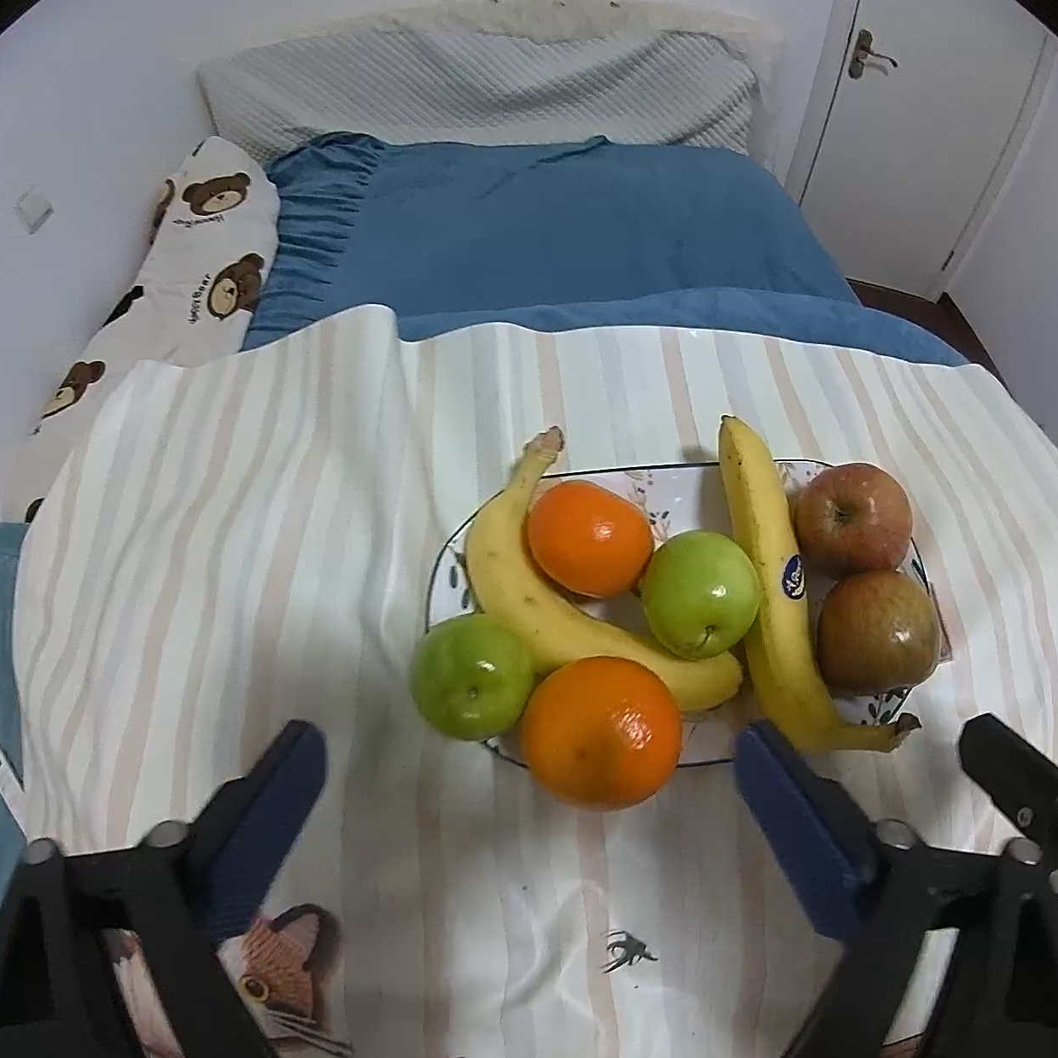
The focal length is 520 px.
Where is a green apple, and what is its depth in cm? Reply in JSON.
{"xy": [702, 589], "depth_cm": 21.1}
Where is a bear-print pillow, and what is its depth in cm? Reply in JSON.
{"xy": [189, 304], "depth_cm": 75.1}
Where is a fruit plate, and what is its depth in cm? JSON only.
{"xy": [678, 497], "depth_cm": 28.3}
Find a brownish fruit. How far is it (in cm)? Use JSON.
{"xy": [877, 620], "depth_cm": 19.2}
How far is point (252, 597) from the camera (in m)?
0.256
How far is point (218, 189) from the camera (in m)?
0.762
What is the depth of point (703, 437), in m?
0.302
